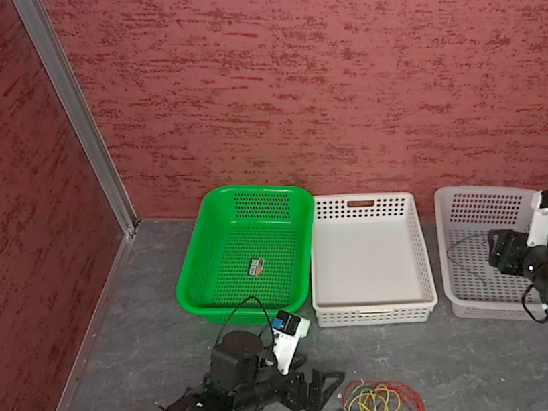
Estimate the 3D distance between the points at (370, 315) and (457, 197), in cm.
39.7
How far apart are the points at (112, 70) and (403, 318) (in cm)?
77.8
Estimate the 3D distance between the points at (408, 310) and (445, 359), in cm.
12.4
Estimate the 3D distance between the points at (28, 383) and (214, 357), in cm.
46.0
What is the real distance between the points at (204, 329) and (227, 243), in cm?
24.5
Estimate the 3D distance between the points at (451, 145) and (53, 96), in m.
0.839
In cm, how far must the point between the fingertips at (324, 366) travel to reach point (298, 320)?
12.3
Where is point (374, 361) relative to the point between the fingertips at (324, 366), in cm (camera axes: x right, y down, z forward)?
9.7, 2.2, 15.4
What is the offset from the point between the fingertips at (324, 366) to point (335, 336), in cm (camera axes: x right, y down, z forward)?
1.8, -2.4, 19.2
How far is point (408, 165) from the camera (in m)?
1.150
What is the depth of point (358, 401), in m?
0.915
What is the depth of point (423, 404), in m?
0.932
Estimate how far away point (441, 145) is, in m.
1.103
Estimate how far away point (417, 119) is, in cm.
104.4
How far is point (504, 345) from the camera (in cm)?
102.5
